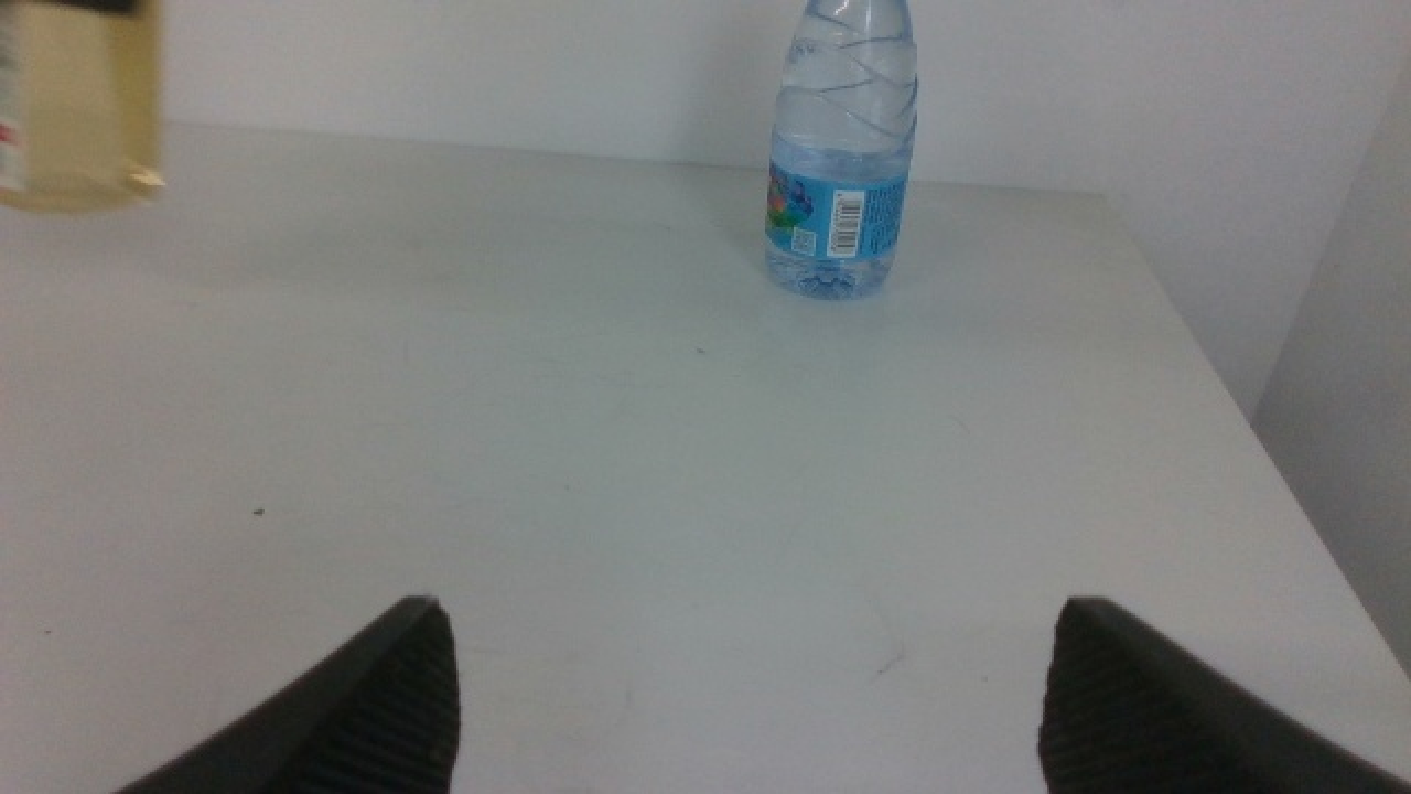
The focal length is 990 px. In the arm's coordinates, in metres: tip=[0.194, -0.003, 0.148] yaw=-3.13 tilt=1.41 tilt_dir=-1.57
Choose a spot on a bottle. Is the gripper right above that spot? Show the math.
Bottle: pixel (845, 106)
Spot straight below the gripper: below the picture
Error right in the picture ≈ 0.056 m
Error up in the picture ≈ 0.355 m
Picture right, in the arm's axes = (cos(yaw), sin(yaw)) = (cos(-3.13), sin(-3.13)) = (-1.000, -0.012)
Picture up, in the arm's axes = (-sin(yaw), cos(yaw)) = (0.012, -1.000)
Move = error right × picture right + error up × picture up = 0.056 × (-1.000, -0.012) + 0.355 × (0.012, -1.000) = (-0.052, -0.356) m
Goal = tip + move = (0.194, -0.003) + (-0.052, -0.356) = (0.142, -0.359) m
Distance to move = √((-0.052)² + (-0.356)²) = 0.360 m
Lined up (within 0.02 m)? 0.360 ≥ 0.02, so no
